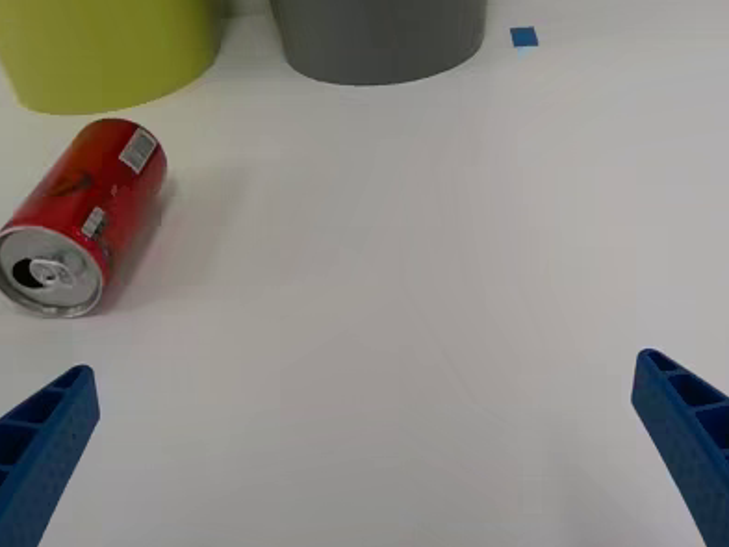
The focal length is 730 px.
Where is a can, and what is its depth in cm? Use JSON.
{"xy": [71, 238], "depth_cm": 31.3}
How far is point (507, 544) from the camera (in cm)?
22.6
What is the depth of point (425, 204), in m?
0.387
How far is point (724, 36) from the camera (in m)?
0.532
